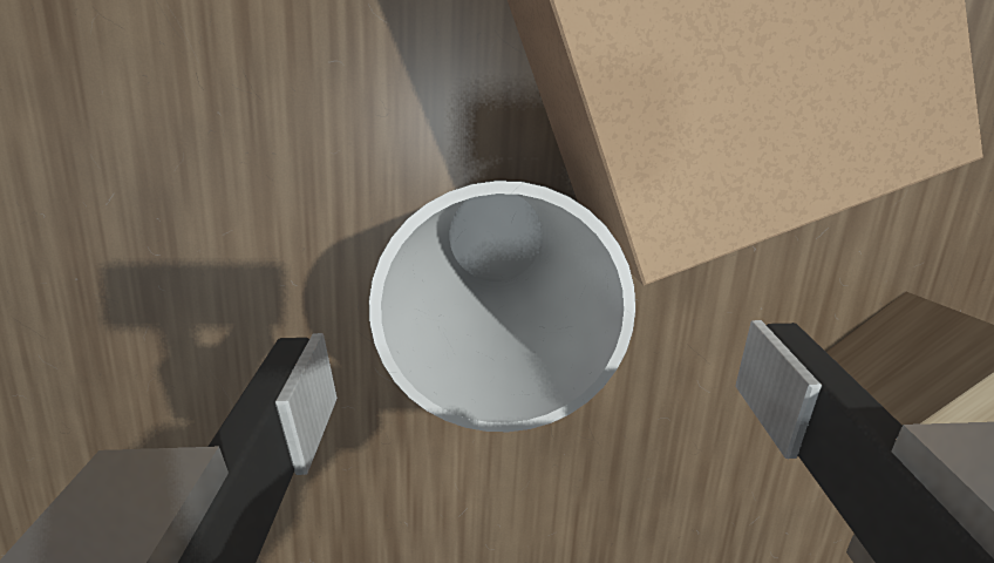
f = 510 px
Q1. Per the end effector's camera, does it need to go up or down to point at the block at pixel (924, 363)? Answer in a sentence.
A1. Seen from the hand camera, aiming at the block at pixel (924, 363) calls for a shift down.

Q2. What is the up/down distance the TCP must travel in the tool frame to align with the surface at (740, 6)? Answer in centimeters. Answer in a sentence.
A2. In the gripper's frame, the surface at (740, 6) sits relative to its pointing line, up or down, at 7.2 centimetres up.

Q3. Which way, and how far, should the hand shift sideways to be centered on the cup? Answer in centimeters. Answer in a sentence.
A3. In the left-right direction, the cup is displaced from the claw by 0.5 centimetres to the left.

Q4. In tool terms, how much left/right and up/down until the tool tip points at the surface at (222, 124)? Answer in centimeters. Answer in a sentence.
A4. To point right at the surface at (222, 124), I need to shift 12.7 centimetres to the left and 2.9 centimetres up.

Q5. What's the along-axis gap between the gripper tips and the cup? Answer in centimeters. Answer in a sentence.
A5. Only counting the approach direction, the cup is forward of the fingertip plane by 9.0 centimetres.

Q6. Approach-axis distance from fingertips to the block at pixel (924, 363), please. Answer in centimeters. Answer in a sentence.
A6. In the pointing direction, the distance still to close between the jaws and the block at pixel (924, 363) is 7.8 centimetres.

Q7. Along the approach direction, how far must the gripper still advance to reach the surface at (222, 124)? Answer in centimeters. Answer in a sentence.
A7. The axial distance from the jaws to the surface at (222, 124) is 13.7 centimetres.

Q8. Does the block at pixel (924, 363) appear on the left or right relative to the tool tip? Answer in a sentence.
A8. Relative to the end effector, the block at pixel (924, 363) falls on the right.

